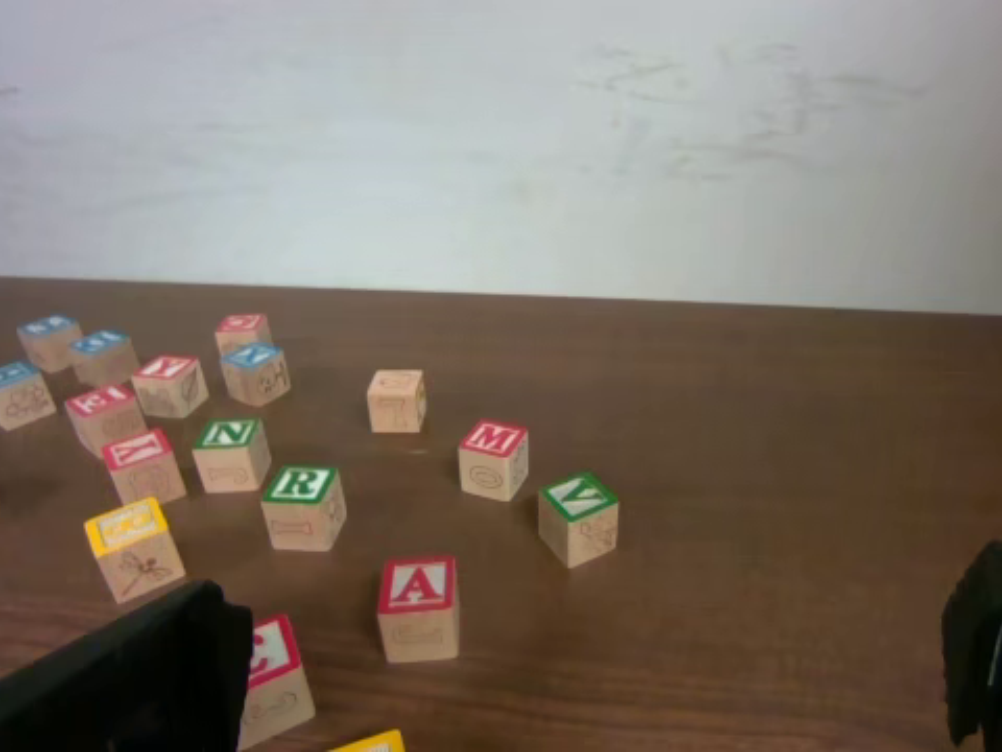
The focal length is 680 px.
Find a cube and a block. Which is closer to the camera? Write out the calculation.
Cube: pixel (495, 448), depth ~ 36.8 cm
Block: pixel (416, 598), depth ~ 27.7 cm
Compare the depths: 27.7 < 36.8
Closer: block
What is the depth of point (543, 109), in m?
0.548
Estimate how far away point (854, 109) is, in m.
0.528
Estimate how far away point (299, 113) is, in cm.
56.6
